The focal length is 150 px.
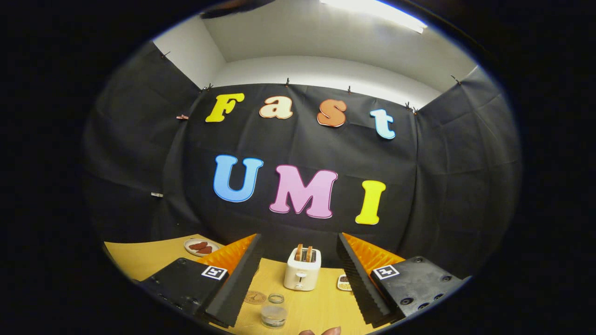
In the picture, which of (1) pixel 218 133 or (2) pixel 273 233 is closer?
(2) pixel 273 233

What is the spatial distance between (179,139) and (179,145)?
0.057 m

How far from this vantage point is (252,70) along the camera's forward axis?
1.164 m

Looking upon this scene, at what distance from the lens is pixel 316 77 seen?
1084 mm

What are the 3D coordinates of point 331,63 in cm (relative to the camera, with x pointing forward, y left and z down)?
(114.5, -30.4, -129.2)

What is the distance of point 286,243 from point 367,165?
2.207 feet

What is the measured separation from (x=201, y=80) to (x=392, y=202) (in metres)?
2.125

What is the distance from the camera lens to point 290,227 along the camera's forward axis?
761 millimetres

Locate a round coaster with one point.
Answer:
[255,297]

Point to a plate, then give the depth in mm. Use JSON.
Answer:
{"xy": [201, 247], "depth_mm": 594}

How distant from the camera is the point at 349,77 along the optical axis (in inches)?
42.24

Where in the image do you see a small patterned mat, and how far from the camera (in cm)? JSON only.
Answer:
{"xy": [343, 282], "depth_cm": 47.9}

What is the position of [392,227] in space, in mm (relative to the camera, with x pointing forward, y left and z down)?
(736, -533, 365)

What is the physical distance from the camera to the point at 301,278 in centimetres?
38.4

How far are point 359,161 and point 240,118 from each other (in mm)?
846

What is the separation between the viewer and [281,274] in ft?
1.679

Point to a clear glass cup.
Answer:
[274, 312]

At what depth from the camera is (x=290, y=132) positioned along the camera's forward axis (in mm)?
888

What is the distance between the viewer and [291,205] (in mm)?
785

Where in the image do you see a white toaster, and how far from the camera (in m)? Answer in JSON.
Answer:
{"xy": [302, 270], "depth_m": 0.399}

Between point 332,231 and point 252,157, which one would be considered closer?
point 332,231

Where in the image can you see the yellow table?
(139,260)

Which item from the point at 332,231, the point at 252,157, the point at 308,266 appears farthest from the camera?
the point at 252,157
